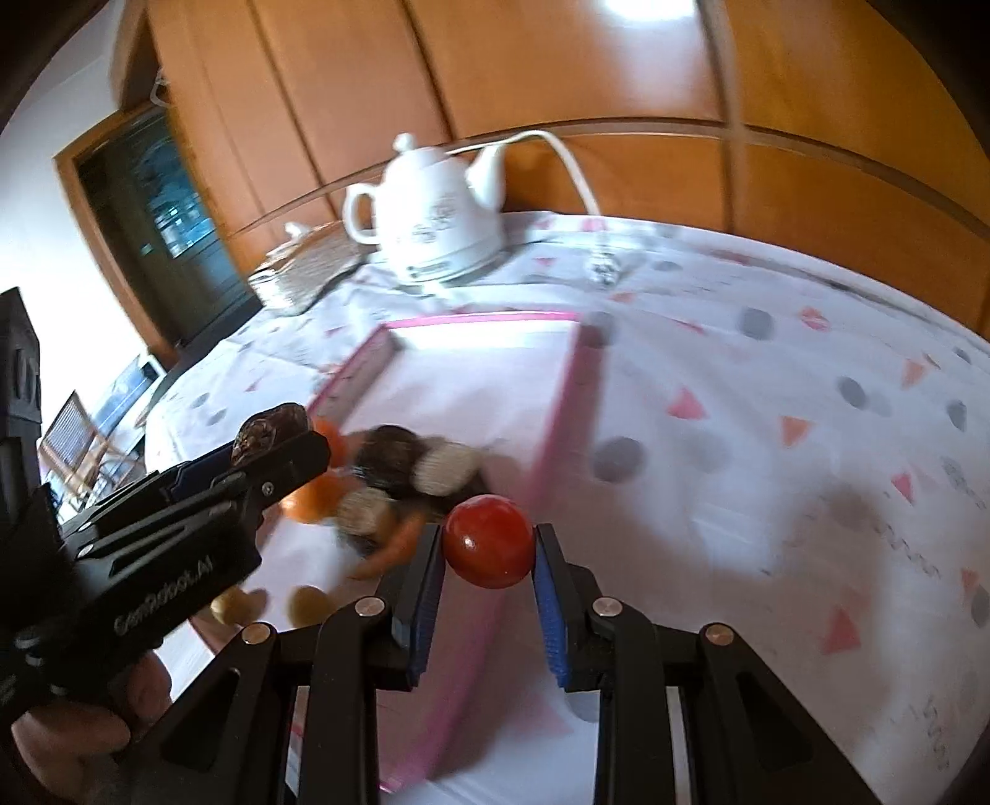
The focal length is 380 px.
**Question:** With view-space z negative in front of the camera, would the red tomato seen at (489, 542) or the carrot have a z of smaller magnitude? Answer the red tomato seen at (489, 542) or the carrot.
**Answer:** The red tomato.

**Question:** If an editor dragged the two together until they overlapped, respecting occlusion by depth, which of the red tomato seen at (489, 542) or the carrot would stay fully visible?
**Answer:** The red tomato.

